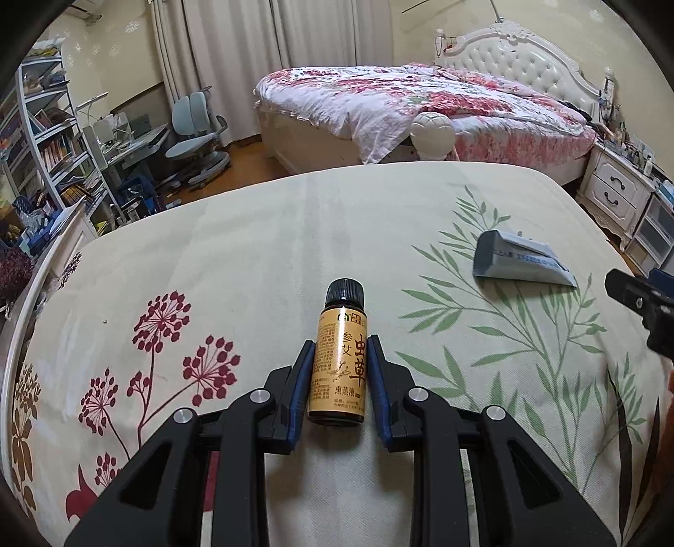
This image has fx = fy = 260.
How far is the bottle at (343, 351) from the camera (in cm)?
10.7
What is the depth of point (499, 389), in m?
0.103
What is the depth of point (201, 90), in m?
1.556
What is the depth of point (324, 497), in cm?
8.2
